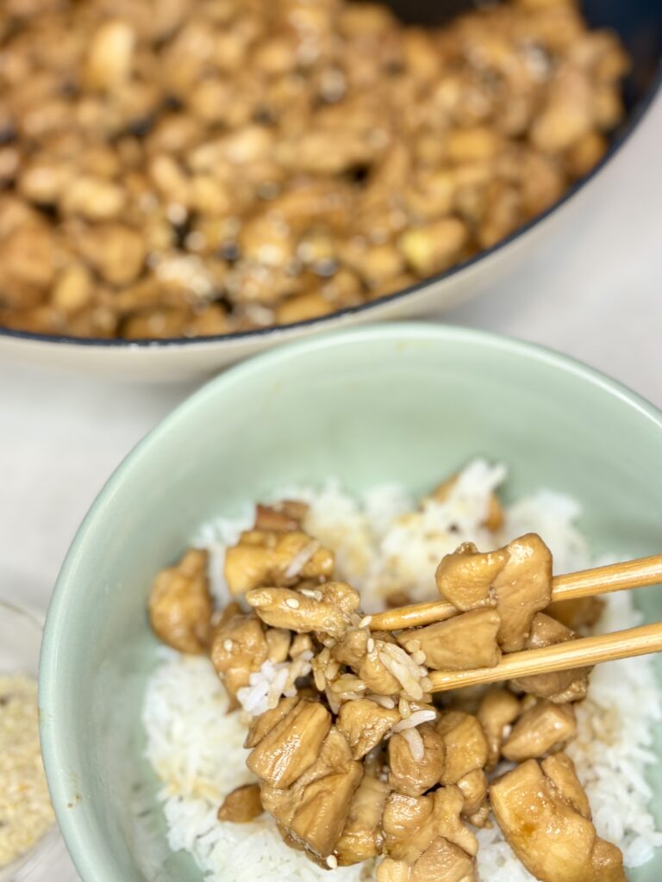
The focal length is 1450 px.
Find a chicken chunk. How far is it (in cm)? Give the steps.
Location: (318, 798)
Opposite edges: (296, 840), (344, 737)
Size in pixels = sqrt((344 - 296)^2 + (840 - 737)^2) = 114 px
Real size: about 2.6 cm
Depth = focal length * real size / size in pixels = 1450 * 2.6 / 114 = 33.1 cm
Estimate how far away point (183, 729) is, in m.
0.382
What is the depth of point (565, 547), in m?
0.400
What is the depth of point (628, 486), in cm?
37.9
